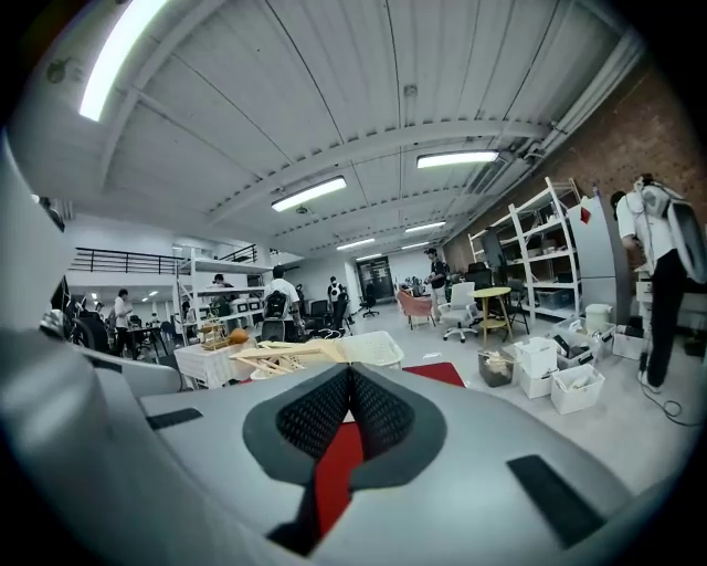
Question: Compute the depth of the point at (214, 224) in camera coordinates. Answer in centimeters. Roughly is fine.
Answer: About 268 cm.

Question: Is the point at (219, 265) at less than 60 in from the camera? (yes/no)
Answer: no

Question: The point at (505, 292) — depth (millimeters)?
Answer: Roughly 1605 mm from the viewpoint.

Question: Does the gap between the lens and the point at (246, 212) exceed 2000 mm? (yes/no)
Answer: yes

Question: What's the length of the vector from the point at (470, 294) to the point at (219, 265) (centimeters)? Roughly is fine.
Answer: Straight line: 388 cm.

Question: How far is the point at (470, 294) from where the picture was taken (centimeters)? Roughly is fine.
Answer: 214 cm from the camera.

